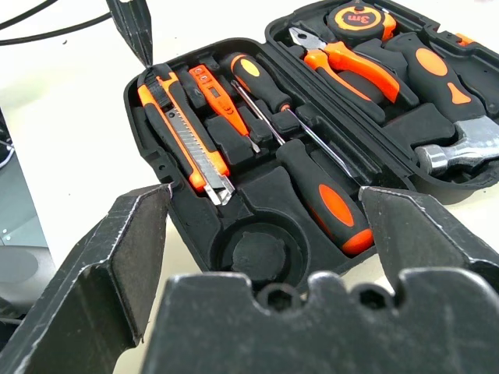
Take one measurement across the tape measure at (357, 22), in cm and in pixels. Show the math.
Real span: about 5.9 cm
Edge pixels: (330, 28), (391, 16)
Apparent span = sqrt((391 - 330)^2 + (28 - 16)^2) = 62 px
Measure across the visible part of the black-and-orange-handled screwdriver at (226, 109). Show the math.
Real span: about 1.6 cm
Edge pixels: (218, 115), (234, 104)
Apparent span = sqrt((234 - 218)^2 + (115 - 104)^2) = 19 px
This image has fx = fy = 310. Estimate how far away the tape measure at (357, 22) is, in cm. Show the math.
Depth = focal length * real span / apparent span = 310 * 5.9 / 62 = 29.5 cm
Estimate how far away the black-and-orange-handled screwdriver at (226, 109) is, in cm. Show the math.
Depth = focal length * real span / apparent span = 310 * 1.6 / 19 = 26.1 cm
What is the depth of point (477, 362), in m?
0.04
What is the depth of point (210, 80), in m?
0.27
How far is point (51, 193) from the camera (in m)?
0.25
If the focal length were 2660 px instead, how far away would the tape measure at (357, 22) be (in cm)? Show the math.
Depth = focal length * real span / apparent span = 2660 * 5.9 / 62 = 253.1 cm
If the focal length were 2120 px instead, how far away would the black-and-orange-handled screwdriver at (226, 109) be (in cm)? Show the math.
Depth = focal length * real span / apparent span = 2120 * 1.6 / 19 = 178.5 cm
